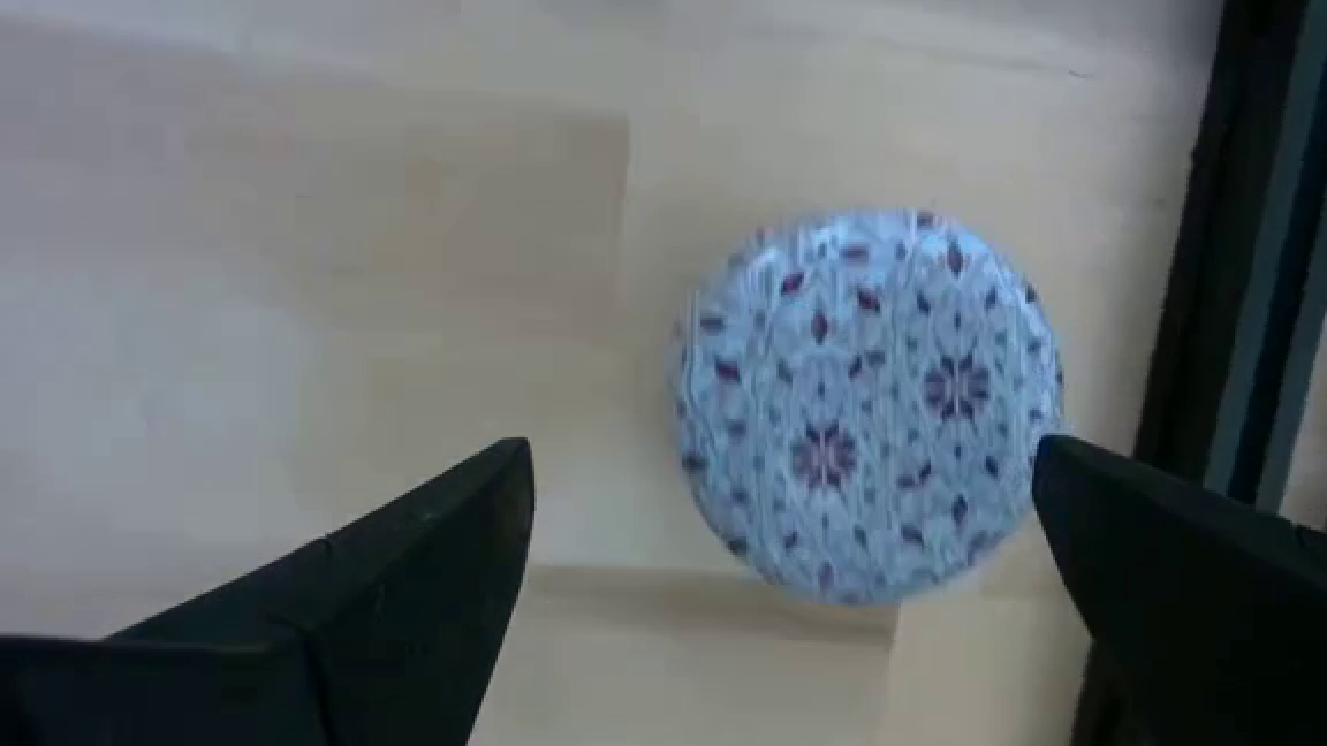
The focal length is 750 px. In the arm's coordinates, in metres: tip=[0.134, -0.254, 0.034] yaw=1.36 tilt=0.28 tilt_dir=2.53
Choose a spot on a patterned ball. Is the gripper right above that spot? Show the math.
Patterned ball: at (867, 381)
Spot straight below the gripper: (797, 469)
Error right in the image: about 0.010 m
Error up in the image: about 0.013 m
Image right, in the arm's axes = (cos(yaw), sin(yaw)) = (cos(1.36), sin(1.36)) = (0.209, 0.978)
Image up, in the arm's axes = (-sin(yaw), cos(yaw)) = (-0.978, 0.209)
Move = error right * image right + error up * image up = 0.010 * (0.209, 0.978) + 0.013 * (-0.978, 0.209) = (-0.011, 0.012) m
Target = tip + move = (0.134, -0.254) + (-0.011, 0.012) = (0.123, -0.242) m
Length of the move = sqrt((-0.011)^2 + 0.012^2) = 0.016 m
Lined up (within 0.02 m)? 0.016 < 0.02, so yes
